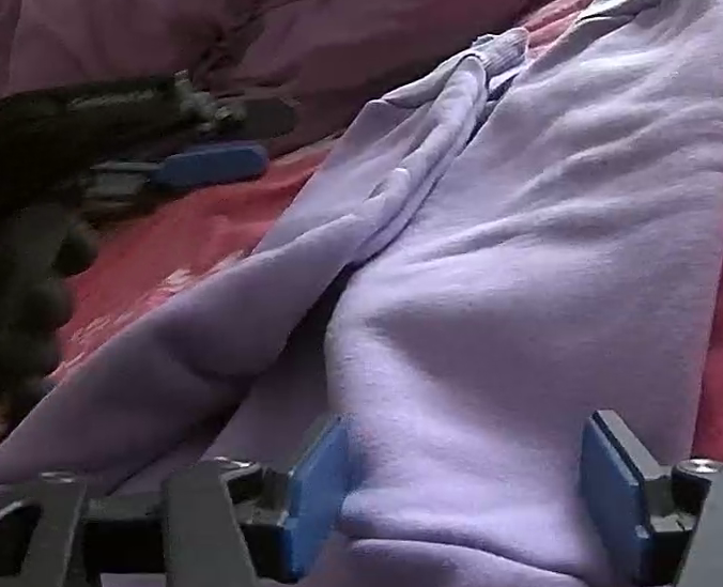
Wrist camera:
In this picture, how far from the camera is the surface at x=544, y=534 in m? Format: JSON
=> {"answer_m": 0.122}
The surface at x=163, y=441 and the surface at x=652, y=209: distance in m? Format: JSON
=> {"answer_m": 0.155}
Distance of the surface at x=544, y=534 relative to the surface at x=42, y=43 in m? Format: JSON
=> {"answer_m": 0.829}
